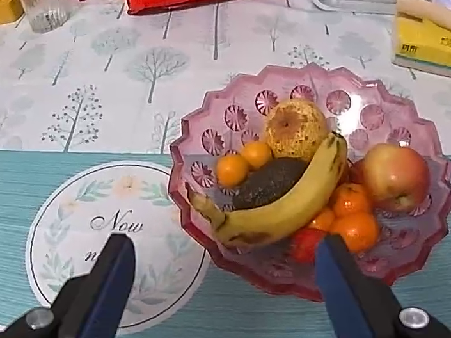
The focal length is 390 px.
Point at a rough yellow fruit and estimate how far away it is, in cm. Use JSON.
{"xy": [297, 128], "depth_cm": 39.0}
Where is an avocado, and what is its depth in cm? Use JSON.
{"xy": [265, 182], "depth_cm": 36.3}
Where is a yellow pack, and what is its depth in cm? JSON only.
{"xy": [435, 45], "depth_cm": 50.8}
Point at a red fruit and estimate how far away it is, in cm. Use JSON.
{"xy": [304, 243], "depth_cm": 31.8}
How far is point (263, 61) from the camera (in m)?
0.569
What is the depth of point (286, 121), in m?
0.399
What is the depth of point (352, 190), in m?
0.361
